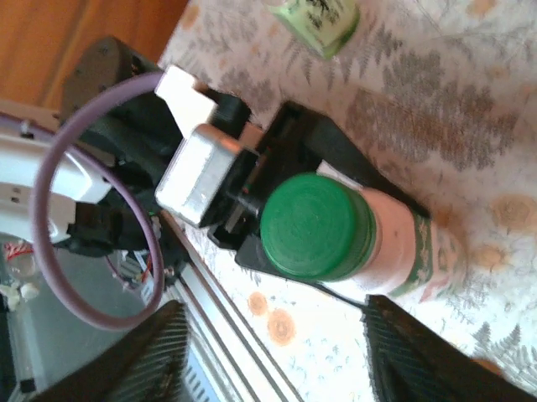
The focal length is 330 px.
Q: If a sonar at the camera pinged, whose echo would come back first, the cap seen at (x=316, y=224) or the pale green label seen at (x=316, y=21)? Return JSON.
A: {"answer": "the cap"}
Q: If the camera were focused on the cap seen at (x=316, y=224), would switching to the pale green label seen at (x=316, y=21) mean focusing farther away? Return JSON.
A: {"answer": "yes"}
